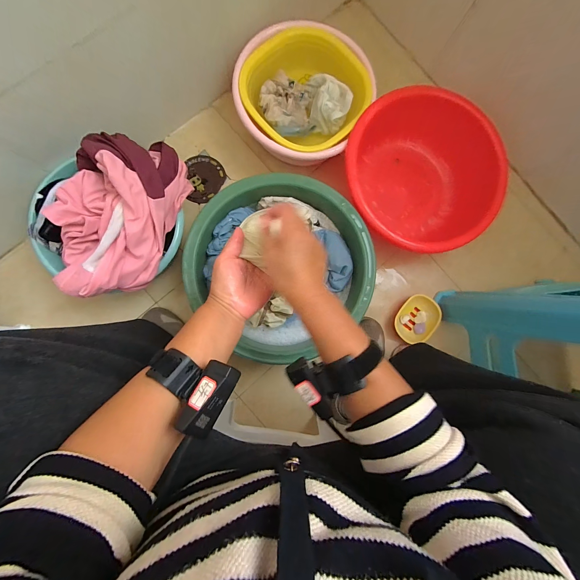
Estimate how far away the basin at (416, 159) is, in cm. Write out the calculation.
Edge pixels: (424, 85), (424, 253)
True span ≈ 40.2 cm
Span in the image = 253 − 85 = 168 px
Focal length ≈ 260 px
Distance = focal length × true span ÷ span in the image = 260 × 40.2 ÷ 168 = 62.2 cm
